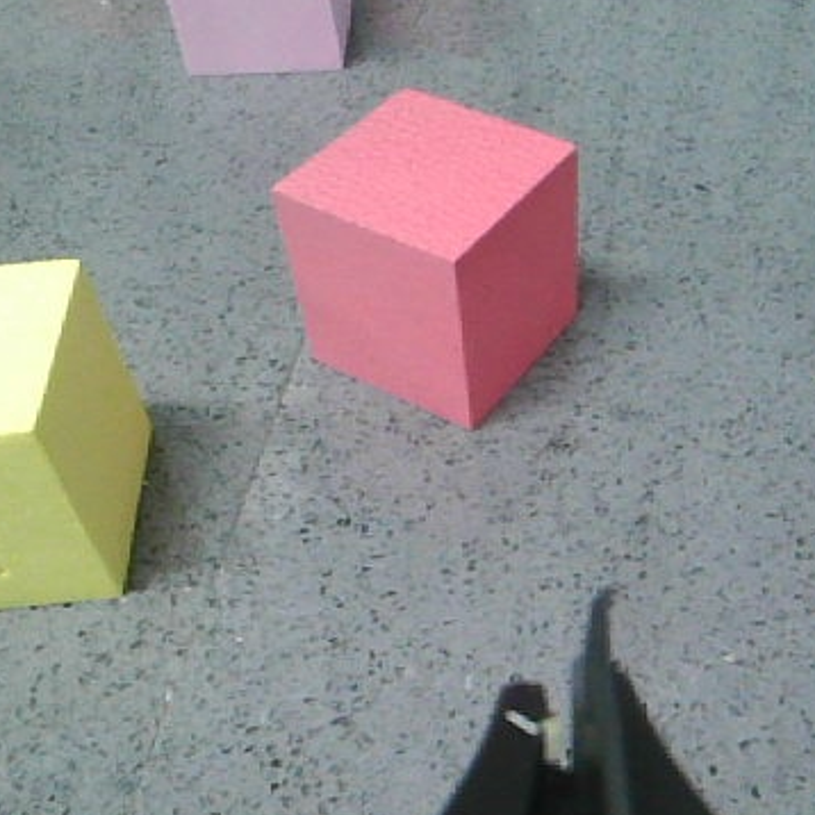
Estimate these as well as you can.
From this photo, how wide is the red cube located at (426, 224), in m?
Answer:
0.096 meters
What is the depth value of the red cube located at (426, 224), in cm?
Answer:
28.8 centimeters
